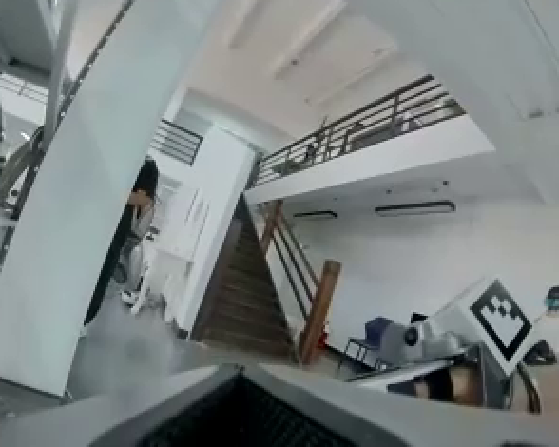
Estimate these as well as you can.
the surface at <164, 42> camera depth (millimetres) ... 648
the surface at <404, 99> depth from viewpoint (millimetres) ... 3215
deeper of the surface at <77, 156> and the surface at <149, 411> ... surface at <77, 156>
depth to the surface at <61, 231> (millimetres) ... 539
